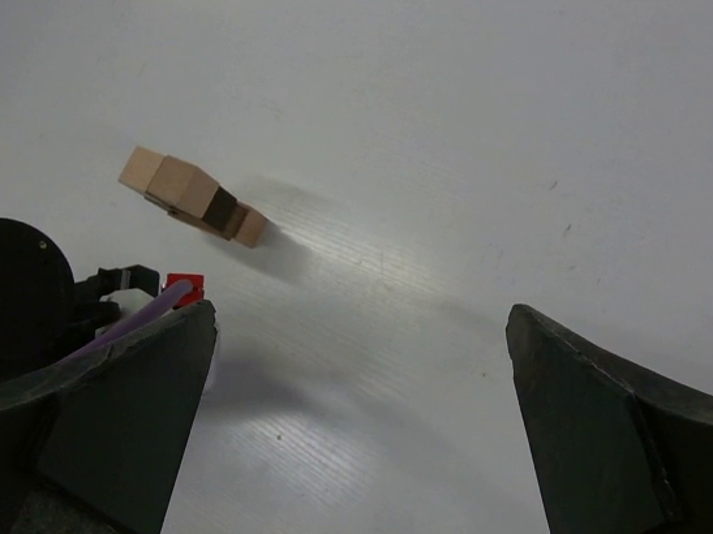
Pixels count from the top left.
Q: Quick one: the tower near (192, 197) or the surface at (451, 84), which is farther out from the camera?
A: surface at (451, 84)
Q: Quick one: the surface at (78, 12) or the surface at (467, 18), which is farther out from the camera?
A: surface at (78, 12)
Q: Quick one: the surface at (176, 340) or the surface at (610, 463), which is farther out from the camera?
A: surface at (176, 340)
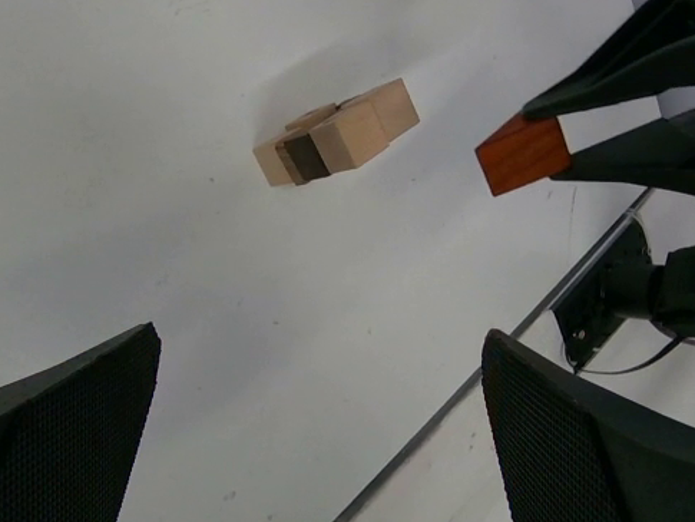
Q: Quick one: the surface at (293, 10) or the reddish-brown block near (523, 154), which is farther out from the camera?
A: surface at (293, 10)
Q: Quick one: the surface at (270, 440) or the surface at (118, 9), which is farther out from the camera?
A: surface at (270, 440)
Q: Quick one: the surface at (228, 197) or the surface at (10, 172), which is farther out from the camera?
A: surface at (228, 197)
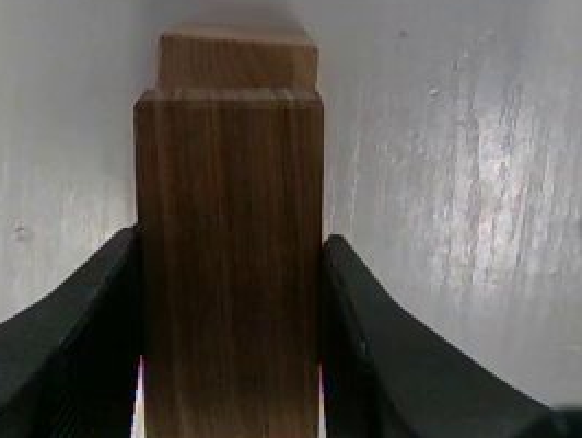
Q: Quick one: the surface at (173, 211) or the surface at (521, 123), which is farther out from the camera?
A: surface at (521, 123)
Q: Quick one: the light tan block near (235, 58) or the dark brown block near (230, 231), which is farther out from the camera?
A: light tan block
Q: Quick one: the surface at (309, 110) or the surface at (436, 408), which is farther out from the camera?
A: surface at (309, 110)
